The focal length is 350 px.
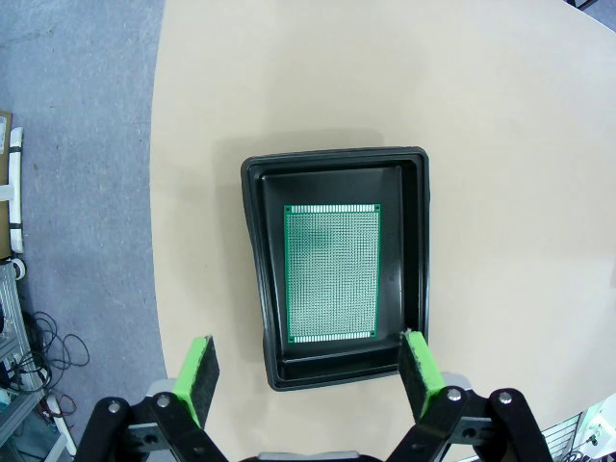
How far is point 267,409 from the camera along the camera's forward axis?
305 millimetres

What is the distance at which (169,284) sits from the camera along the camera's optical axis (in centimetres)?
27.3

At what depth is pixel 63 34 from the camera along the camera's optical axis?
92.8cm

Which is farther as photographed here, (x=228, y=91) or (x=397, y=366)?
(x=397, y=366)

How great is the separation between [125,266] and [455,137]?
1.166m

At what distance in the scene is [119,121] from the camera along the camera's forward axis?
1030 mm

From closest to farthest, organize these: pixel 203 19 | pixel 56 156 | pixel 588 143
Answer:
pixel 203 19, pixel 588 143, pixel 56 156

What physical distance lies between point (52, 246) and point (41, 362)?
53.3cm

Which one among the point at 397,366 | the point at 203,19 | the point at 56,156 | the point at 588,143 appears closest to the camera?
the point at 203,19

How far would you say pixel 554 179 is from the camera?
0.301m

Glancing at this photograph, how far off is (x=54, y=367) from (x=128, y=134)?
1061mm

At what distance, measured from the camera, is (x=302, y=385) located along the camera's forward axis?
0.896ft

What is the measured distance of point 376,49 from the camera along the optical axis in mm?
259

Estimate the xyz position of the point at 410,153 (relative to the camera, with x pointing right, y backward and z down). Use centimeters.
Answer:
(7.5, -24.2, -6.0)

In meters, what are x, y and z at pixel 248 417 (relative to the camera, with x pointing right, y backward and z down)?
(-0.058, -0.305, 0.177)

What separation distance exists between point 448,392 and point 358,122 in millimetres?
224

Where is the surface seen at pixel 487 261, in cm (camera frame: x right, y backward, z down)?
(17.4, -30.5, 2.5)

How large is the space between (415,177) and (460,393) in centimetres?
18.9

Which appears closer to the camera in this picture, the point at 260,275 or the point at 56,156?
the point at 260,275

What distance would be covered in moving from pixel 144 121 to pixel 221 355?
3.335ft

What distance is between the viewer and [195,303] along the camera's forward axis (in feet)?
0.915

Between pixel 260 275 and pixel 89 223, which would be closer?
pixel 260 275

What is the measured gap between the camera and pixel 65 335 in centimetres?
114.2
